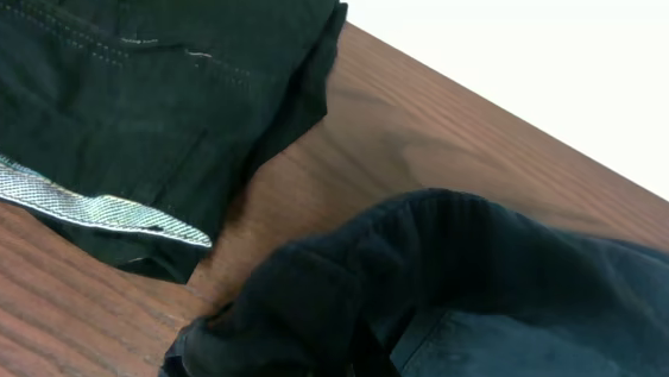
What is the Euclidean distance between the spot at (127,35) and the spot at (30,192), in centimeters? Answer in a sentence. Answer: The spot at (30,192) lies at a distance from the spot at (127,35) of about 10.9 cm.
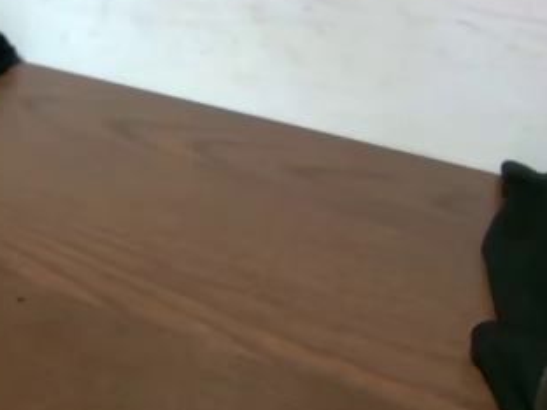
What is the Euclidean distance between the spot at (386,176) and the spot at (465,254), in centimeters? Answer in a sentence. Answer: The spot at (465,254) lies at a distance from the spot at (386,176) of about 12.6 cm.
